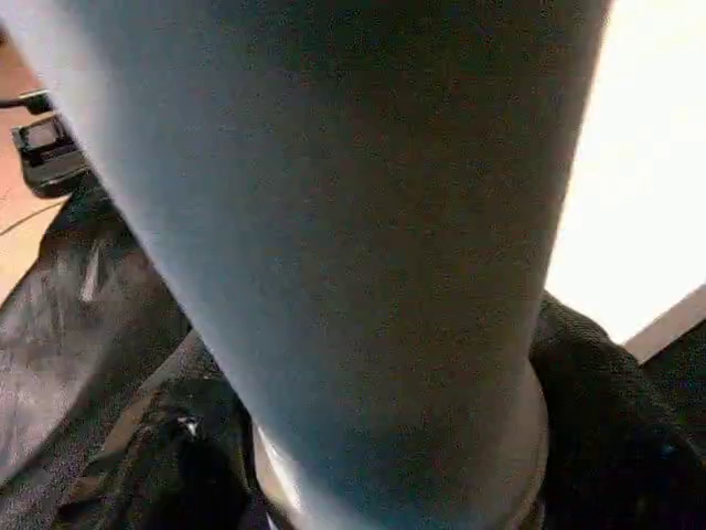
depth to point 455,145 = 3.8cm.
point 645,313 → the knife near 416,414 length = No knife in this image.
